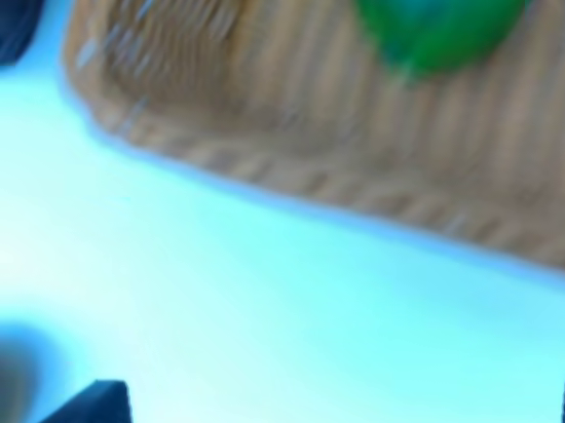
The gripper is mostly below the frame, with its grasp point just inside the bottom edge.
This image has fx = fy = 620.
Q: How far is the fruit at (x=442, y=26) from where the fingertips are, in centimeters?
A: 15.6
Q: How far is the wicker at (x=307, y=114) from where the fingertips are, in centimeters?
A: 16.8
